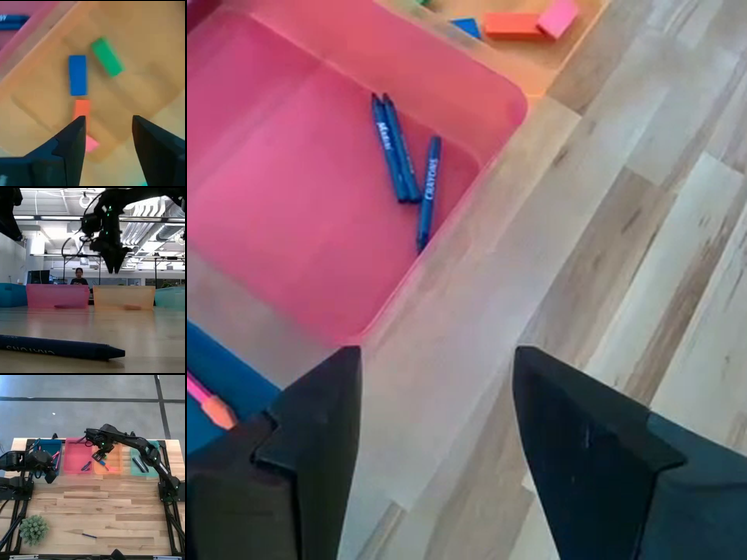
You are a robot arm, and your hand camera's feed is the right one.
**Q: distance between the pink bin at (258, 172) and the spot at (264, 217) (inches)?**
1.3 in

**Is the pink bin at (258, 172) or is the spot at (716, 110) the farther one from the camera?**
the spot at (716, 110)

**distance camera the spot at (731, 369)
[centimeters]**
33.9 cm

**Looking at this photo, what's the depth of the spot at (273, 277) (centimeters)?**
29.7 cm

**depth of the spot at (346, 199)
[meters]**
0.324 m

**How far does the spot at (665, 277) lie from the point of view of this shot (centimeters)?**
35.3 cm

